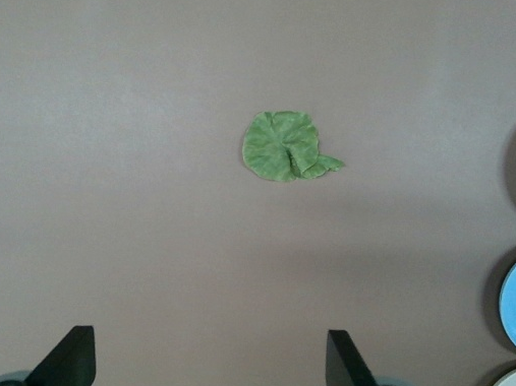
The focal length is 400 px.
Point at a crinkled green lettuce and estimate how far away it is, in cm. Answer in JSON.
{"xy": [286, 145], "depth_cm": 58.9}
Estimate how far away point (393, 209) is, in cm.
60.2
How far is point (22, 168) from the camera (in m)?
0.599
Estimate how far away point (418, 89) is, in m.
0.583
